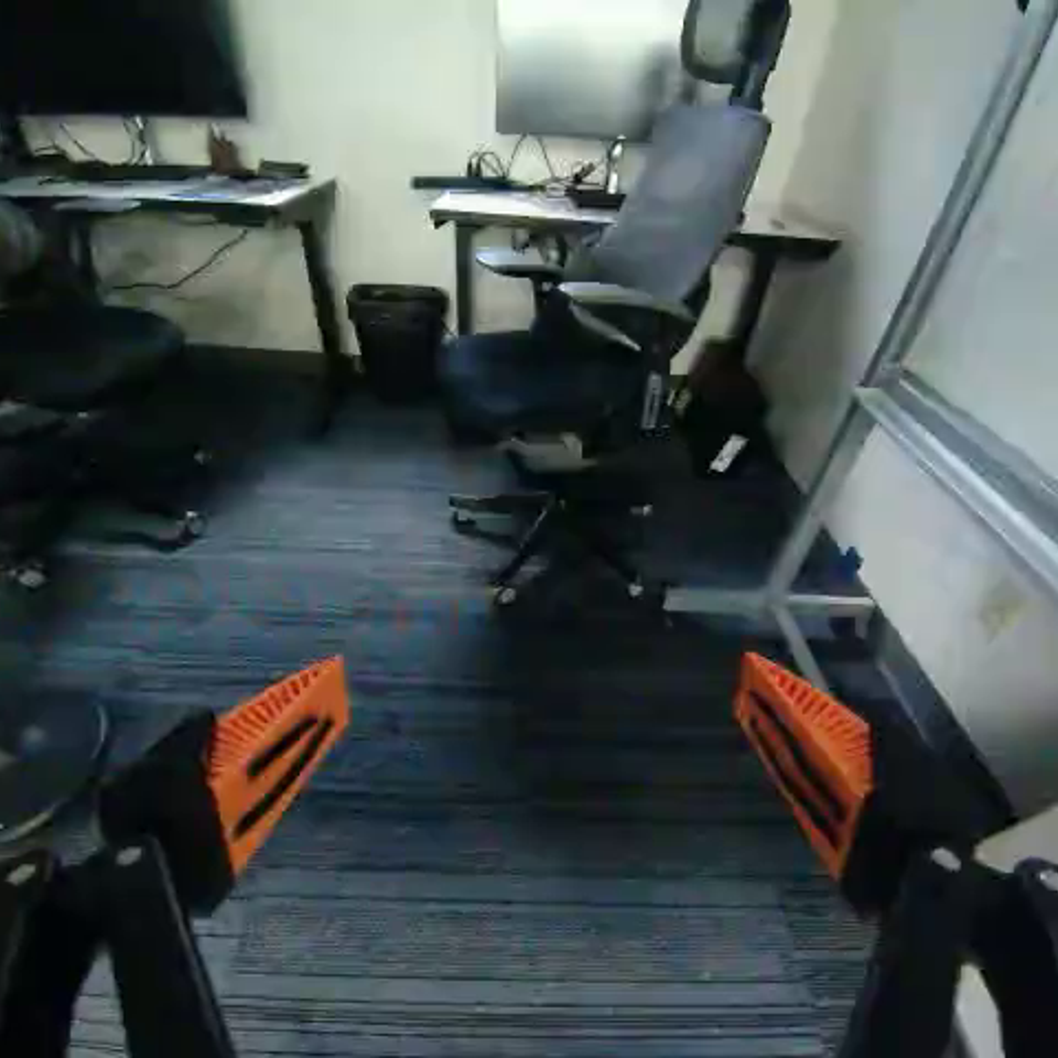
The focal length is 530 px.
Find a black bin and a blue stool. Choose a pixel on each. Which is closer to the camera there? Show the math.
Black bin: at (395, 320), depth ≈ 200.2 cm
Blue stool: at (14, 794), depth ≈ 88.3 cm
Compare the depths: 88.3 < 200.2
Closer to the camera: blue stool
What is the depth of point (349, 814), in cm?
97.3
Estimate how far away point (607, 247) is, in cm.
120.0
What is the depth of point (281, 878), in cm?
88.8
